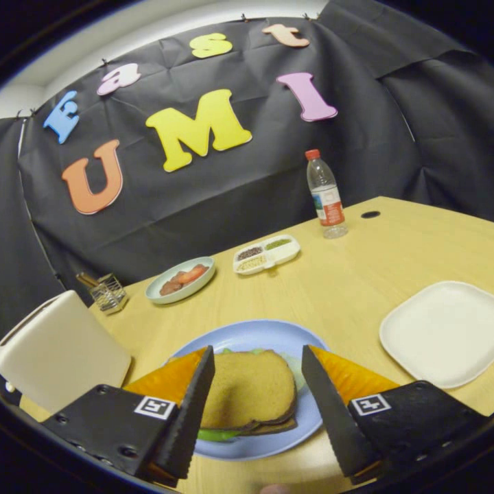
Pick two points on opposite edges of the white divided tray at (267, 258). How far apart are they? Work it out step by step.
Physical size ~ 17.0 cm
Edge pixels: (233, 265), (298, 242)
Size in pixels = sqrt((298 - 233)**2 + (265 - 242)**2) = 69 px
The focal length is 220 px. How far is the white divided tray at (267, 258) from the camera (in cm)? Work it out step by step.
Depth = focal length * physical size / size in pixels = 220 * 17.0 / 69 = 54.2 cm
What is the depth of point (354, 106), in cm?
69.9
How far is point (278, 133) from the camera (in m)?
0.73
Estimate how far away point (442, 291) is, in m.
0.20
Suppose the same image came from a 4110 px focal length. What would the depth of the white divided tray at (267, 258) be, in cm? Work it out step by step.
Depth = focal length * physical size / size in pixels = 4110 * 17.0 / 69 = 1012.6 cm
